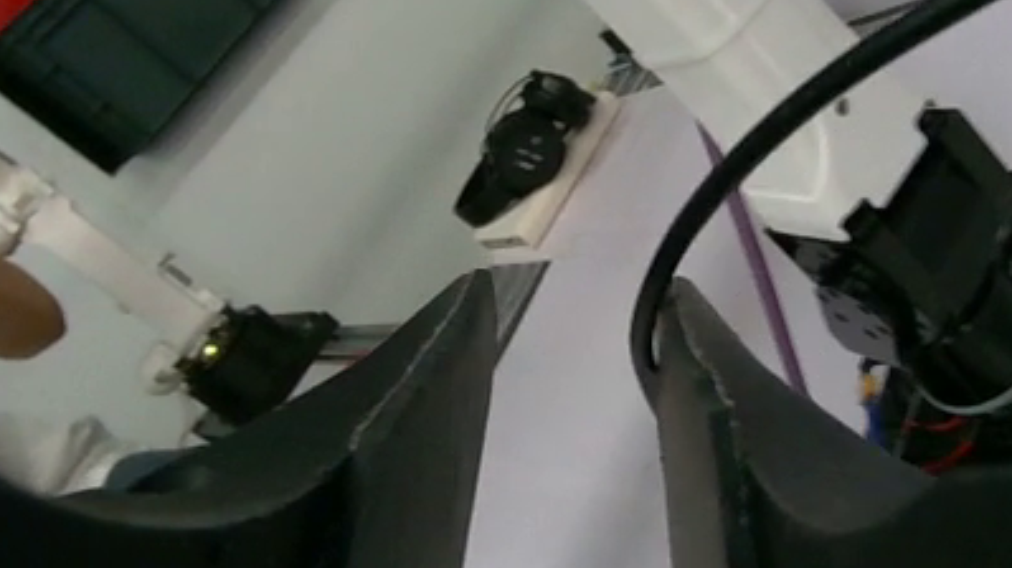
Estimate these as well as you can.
From the image, the width of the headphones is estimated at seven centimetres.
Judging from the image, the headphones is about sixteen centimetres long.
The distance from the camera to the headphones is eighty-eight centimetres.
